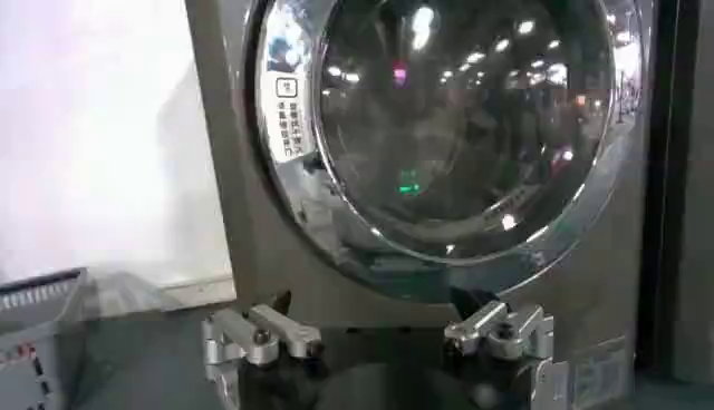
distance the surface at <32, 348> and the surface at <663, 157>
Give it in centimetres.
124.7 cm
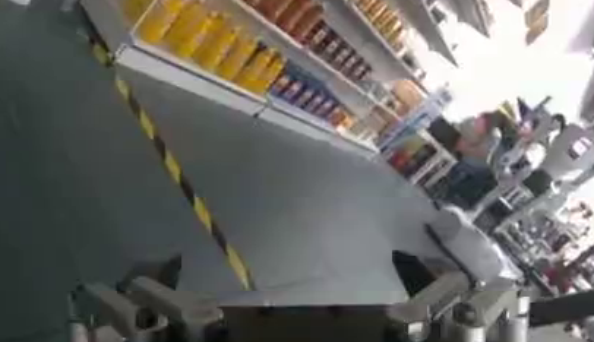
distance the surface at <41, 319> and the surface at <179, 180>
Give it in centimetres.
71.5 cm
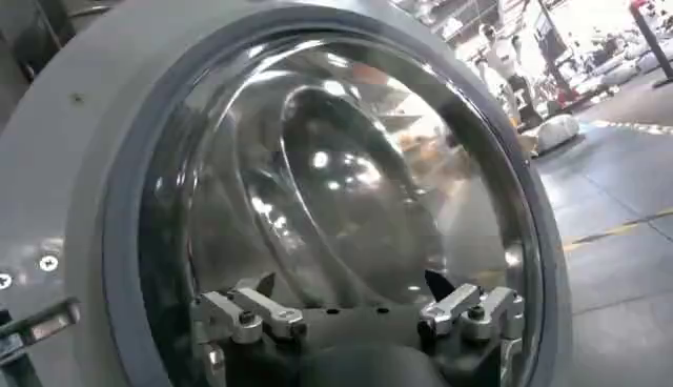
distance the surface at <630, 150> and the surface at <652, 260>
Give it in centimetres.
163.5 cm
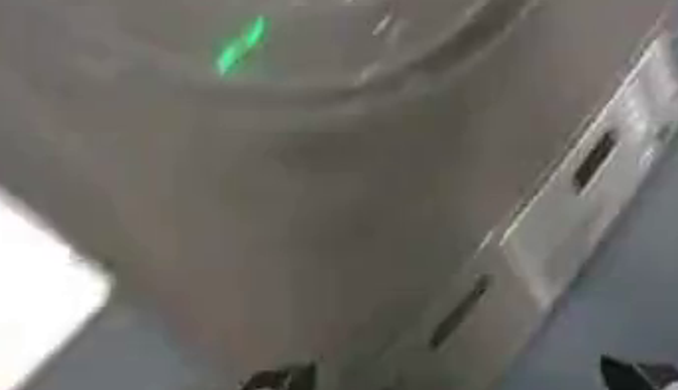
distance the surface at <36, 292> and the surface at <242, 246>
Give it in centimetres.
89.3 cm
